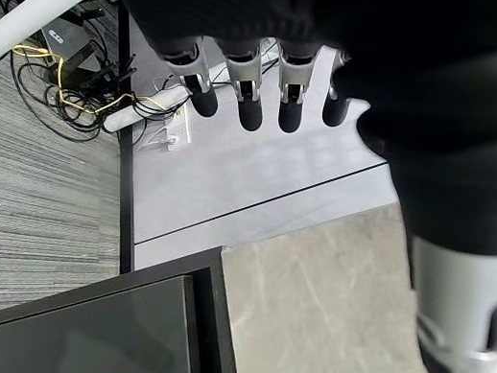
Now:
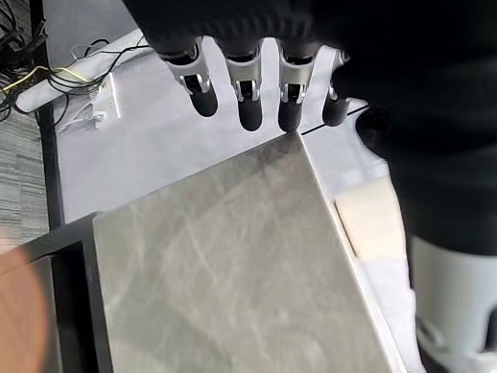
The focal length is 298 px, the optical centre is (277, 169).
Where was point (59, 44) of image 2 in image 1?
[142, 75]
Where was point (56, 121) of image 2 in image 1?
[134, 141]
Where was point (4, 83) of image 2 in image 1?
[95, 107]
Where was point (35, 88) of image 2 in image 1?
[120, 112]
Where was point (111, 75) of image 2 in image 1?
[185, 105]
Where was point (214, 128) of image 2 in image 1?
[272, 157]
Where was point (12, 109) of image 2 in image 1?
[101, 129]
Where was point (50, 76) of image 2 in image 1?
[135, 103]
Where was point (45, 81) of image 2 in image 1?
[130, 107]
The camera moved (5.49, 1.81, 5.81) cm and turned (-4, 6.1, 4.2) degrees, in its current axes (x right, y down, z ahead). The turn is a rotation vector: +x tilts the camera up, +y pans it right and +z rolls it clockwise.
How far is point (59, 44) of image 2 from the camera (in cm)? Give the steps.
In image 1: (142, 75)
Lens distortion: small
Without the rotation = (142, 75) rotated by (4, -6.1, -4.2) degrees = (90, 58)
Parallax in x = 90 - 59 = 31 px
Pixels from centre = 90 - 277 = -187 px
Depth = (focal length · move right - pixels from centre · move ahead) / parallax = (298 · 5.49 - (-187) · 5.81) / 31 = (1636.02 - (-1086.47)) / 31 = 2722.49 / 31 = 87.8 cm
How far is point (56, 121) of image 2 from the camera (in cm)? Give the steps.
In image 1: (134, 141)
Lens distortion: small
Without the rotation = (134, 141) rotated by (4, -6.1, -4.2) degrees = (89, 130)
Parallax in x = 89 - 56 = 33 px
Pixels from centre = 89 - 277 = -188 px
Depth = (focal length · move right - pixels from centre · move ahead) / parallax = (298 · 5.49 - (-188) · 5.81) / 33 = (1636.02 - (-1092.28)) / 33 = 2728.3 / 33 = 82.7 cm
